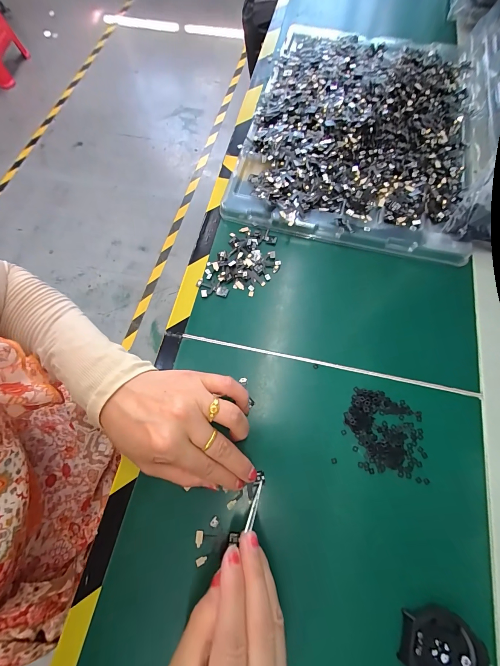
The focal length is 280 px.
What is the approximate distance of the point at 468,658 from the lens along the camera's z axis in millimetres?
191

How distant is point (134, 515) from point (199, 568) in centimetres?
6.5

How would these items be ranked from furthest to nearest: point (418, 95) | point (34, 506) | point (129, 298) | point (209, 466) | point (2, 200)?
point (2, 200), point (129, 298), point (418, 95), point (34, 506), point (209, 466)

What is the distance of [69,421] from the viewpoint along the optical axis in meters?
0.381

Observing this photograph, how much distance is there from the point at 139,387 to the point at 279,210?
0.777ft

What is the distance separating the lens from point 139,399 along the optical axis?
0.690ft

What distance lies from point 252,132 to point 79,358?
346 mm

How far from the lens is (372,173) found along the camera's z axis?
12.82 inches

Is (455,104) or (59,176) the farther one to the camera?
(59,176)

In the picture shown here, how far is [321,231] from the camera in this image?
309 mm

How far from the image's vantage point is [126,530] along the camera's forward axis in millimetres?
223

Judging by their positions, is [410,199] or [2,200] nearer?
[410,199]

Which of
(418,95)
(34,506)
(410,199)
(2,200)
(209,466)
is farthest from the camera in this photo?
(2,200)

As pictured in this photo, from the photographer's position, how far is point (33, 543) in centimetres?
30.1

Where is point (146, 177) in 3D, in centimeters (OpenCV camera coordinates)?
(-53.6, -80.5, 143.7)

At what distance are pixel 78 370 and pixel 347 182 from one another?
343 mm

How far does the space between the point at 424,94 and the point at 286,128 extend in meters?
0.191

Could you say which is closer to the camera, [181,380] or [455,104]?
[181,380]

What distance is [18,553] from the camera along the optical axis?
23.2cm

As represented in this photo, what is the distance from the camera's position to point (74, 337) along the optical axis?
0.253 m

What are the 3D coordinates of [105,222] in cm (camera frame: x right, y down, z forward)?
(-70.0, -53.2, 134.4)

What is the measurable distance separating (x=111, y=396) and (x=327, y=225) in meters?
0.272

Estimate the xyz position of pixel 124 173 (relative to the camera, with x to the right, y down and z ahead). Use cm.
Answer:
(-66.0, -84.0, 146.1)
